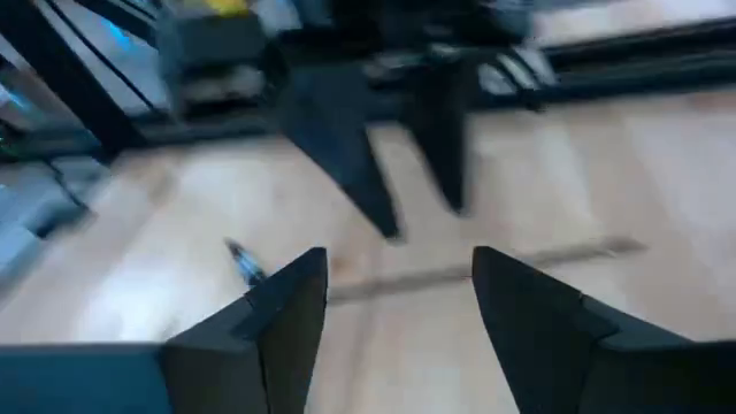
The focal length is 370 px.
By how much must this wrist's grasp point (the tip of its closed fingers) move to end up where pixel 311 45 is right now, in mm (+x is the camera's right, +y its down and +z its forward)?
(-33, -85, 42)

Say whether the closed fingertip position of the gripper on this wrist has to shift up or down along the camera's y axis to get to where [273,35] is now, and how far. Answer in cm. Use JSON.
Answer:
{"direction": "up", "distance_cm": 8.2}

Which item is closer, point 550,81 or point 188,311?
point 188,311

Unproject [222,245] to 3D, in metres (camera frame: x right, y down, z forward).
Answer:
(-0.113, 0.030, 0.292)

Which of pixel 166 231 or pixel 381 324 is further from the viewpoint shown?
pixel 166 231

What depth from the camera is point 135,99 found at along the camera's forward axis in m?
0.429

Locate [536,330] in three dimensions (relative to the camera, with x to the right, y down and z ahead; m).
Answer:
(0.034, 0.025, 0.074)

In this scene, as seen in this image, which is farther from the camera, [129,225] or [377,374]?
[129,225]

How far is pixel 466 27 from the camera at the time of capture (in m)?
0.179

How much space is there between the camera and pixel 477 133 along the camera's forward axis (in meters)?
0.315

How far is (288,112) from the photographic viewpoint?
166 mm

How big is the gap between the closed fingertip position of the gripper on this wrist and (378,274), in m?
0.135

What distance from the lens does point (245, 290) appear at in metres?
0.257

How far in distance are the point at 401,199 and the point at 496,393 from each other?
14.7 cm

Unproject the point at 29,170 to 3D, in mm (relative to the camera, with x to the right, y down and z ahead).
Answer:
(-400, -44, 438)

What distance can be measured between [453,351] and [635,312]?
0.310 ft

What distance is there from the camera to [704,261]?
197mm

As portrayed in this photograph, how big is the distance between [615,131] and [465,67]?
170mm

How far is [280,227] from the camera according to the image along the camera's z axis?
0.959 feet

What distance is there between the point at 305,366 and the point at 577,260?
191 millimetres

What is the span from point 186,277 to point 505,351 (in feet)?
0.828

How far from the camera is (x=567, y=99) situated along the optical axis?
0.311 meters

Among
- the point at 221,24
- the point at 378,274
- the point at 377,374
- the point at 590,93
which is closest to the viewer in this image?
the point at 221,24

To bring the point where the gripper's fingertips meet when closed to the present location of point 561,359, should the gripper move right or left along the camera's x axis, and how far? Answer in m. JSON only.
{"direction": "right", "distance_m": 0.025}

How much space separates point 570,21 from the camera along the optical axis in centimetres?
37.7

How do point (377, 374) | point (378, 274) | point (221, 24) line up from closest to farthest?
point (221, 24) < point (377, 374) < point (378, 274)

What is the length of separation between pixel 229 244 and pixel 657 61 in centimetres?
37.2
